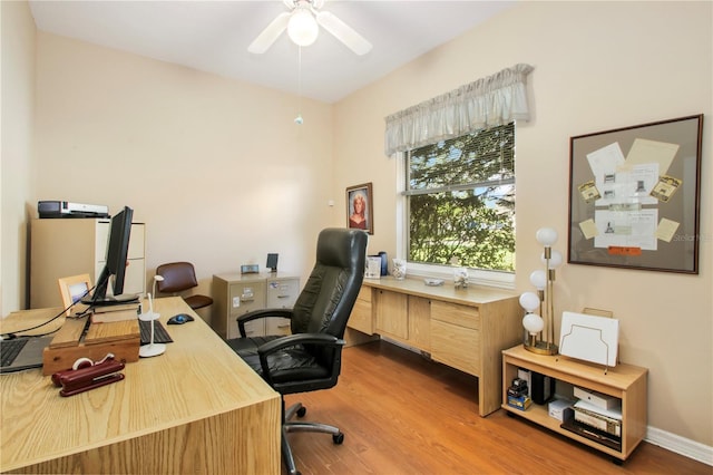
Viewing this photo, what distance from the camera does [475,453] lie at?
75.4 inches

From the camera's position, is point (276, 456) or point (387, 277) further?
point (387, 277)

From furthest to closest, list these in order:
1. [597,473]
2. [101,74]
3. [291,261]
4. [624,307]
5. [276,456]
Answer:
[291,261], [101,74], [624,307], [597,473], [276,456]

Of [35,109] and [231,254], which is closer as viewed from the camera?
[35,109]

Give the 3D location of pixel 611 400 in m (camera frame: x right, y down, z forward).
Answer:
(1.42, 0.91, 1.93)

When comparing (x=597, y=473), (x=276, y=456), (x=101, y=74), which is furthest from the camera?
(x=101, y=74)

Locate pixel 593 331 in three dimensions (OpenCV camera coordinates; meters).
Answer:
(1.40, 0.56, 2.05)

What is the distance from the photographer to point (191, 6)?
2.63m

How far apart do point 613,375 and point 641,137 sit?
1.38 m

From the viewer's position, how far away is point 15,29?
2182 millimetres

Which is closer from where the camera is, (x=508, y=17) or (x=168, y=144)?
(x=508, y=17)

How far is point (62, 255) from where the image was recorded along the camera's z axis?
8.27 feet

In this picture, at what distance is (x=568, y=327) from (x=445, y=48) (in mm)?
2534

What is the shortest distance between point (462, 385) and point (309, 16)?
286 cm

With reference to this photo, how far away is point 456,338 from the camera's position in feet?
8.11

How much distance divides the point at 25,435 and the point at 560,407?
249cm

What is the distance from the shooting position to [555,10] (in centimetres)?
240

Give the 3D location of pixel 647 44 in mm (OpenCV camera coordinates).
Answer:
(1693, -1123, 2014)

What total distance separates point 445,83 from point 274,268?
2609mm

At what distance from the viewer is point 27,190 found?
262 centimetres

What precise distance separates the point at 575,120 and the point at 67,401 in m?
2.89

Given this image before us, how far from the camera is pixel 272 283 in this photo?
3.57m

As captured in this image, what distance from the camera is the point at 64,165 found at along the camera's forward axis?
119 inches
